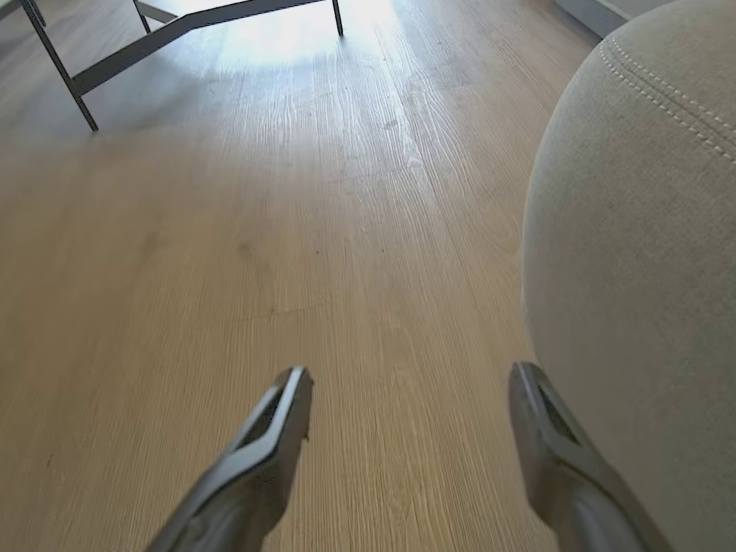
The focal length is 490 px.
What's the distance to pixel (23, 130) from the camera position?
1.301 m or so.
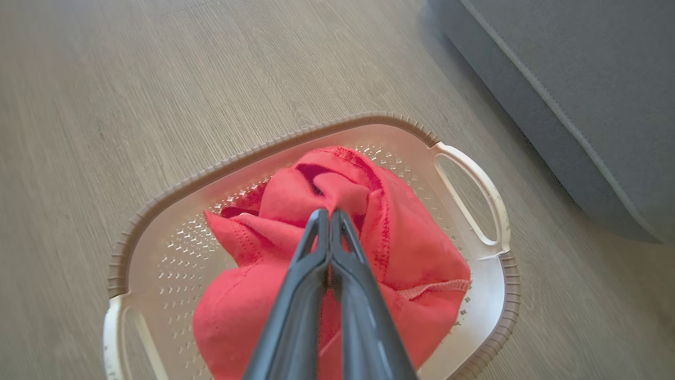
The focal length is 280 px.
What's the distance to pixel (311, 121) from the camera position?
0.416 m or so.
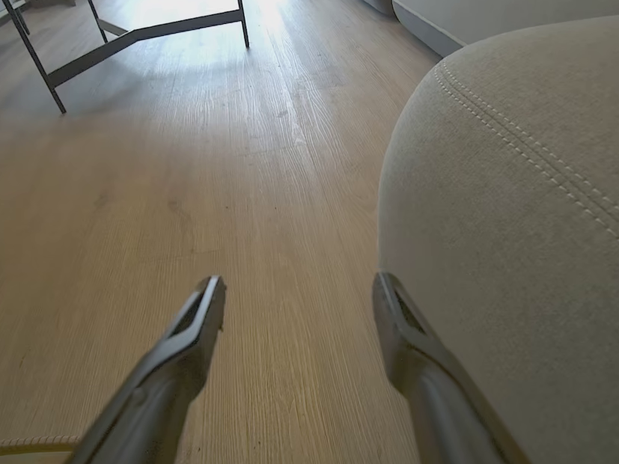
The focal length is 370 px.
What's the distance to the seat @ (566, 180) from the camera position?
0.175 m or so.
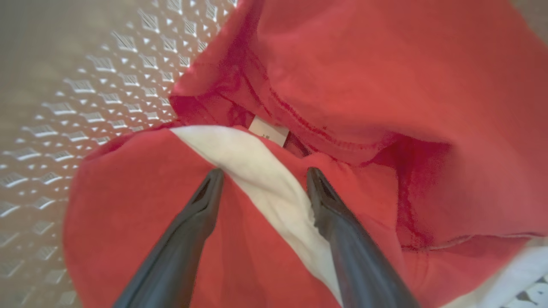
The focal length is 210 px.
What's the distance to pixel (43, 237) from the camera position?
0.095 m or so.
